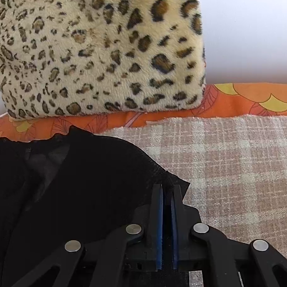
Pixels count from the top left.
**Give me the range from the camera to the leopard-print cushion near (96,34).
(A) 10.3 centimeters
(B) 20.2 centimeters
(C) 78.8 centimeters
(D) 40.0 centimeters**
(B)

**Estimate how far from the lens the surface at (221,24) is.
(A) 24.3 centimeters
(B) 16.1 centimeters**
(A)

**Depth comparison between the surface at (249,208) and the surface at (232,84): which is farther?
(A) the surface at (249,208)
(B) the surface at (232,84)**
(B)

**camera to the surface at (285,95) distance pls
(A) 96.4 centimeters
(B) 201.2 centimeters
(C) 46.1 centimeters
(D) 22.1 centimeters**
(D)

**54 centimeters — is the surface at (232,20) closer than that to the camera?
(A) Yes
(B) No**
(A)

